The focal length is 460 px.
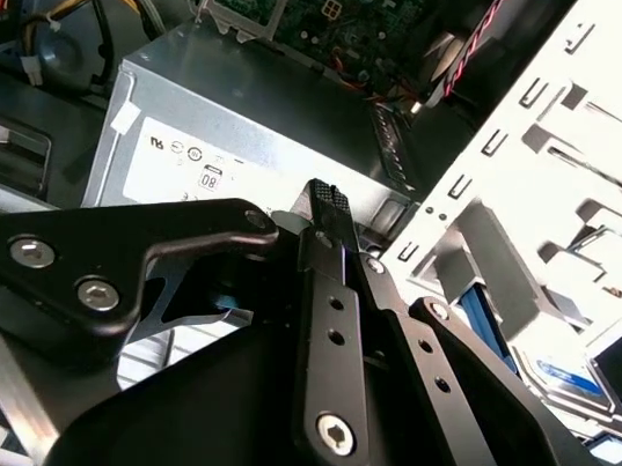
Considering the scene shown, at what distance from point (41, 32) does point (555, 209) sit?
0.418 metres

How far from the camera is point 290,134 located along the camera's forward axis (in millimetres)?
203

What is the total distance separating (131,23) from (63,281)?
29.9 centimetres

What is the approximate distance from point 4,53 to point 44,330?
0.335 metres

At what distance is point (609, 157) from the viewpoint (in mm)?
365

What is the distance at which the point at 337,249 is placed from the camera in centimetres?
12.5

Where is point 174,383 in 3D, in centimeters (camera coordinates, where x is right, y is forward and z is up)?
(-2.1, 6.9, -2.3)

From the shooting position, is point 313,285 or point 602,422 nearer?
point 313,285

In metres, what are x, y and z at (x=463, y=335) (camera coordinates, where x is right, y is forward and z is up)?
(0.037, 0.112, -0.025)

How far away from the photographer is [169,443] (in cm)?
6.0

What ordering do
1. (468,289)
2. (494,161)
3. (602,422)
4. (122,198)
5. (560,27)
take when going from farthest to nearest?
(468,289), (602,422), (122,198), (494,161), (560,27)

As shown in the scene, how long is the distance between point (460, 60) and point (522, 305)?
6.82 inches

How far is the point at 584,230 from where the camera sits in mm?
398

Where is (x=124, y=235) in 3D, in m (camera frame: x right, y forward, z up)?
(-0.036, 0.086, 0.000)

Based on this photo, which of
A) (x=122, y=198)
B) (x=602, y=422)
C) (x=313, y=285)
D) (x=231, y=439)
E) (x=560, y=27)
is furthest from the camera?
(x=602, y=422)

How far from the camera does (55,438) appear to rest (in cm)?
6.0

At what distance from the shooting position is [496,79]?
0.184 metres

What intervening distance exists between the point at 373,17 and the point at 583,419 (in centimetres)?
29.7

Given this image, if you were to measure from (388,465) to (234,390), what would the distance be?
27 mm

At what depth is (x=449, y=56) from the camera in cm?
22.0

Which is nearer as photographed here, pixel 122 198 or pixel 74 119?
pixel 122 198

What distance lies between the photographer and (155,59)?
0.197 m

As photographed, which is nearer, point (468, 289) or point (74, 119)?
point (74, 119)
